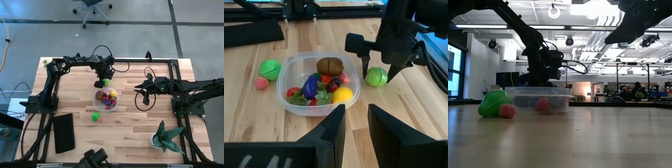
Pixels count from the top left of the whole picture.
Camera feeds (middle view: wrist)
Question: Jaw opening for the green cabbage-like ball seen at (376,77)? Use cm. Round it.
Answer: It measures about 5 cm.

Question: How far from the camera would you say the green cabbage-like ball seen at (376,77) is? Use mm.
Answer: It's 362 mm away.

